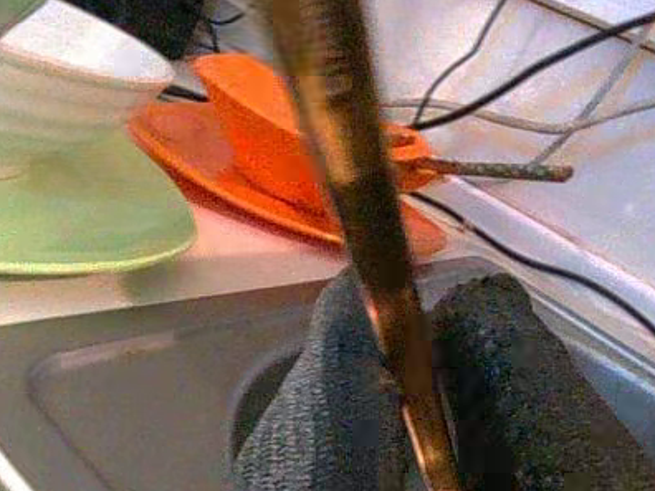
the surface at (594, 111) depth value: 20.0 in
depth to the surface at (622, 227): 20.1 in
camera range to the surface at (564, 419): 2.5 in
the surface at (564, 445) vs the surface at (541, 212) nearer: the surface at (564, 445)
estimated 3D distance, the surface at (594, 111) to the surface at (199, 458): 17.1 in
